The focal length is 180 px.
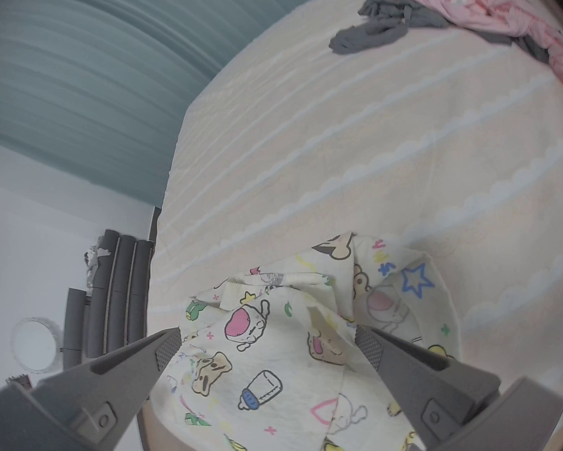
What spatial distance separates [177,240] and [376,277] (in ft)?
1.336

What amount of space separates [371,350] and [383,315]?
68 millimetres

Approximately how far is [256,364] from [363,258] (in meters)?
0.115

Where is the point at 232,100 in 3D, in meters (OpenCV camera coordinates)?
(-0.139, -0.378, 0.483)

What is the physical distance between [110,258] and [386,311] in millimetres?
2000

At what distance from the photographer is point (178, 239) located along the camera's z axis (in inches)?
15.09

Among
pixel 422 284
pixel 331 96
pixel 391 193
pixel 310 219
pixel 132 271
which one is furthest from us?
pixel 132 271

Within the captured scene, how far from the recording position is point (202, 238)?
0.316 meters

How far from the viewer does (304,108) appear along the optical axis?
0.266m

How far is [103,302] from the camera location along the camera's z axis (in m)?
1.034

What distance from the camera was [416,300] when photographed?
0.111 metres

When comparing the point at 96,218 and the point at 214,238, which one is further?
the point at 96,218

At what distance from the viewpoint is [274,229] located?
22.0 cm

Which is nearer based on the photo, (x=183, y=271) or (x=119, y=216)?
(x=183, y=271)

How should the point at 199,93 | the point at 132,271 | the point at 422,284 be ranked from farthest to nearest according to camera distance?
the point at 132,271 → the point at 199,93 → the point at 422,284

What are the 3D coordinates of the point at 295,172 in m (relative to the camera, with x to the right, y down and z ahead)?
(0.018, -0.067, 0.232)

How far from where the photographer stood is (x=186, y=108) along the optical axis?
119.9cm

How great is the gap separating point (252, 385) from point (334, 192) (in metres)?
0.190

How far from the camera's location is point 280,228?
216mm

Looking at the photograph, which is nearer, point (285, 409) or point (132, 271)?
point (285, 409)

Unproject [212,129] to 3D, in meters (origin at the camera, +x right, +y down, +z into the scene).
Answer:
(-0.198, -0.289, 0.491)

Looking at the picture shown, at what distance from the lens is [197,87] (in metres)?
1.090

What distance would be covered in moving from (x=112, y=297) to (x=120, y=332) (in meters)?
0.315
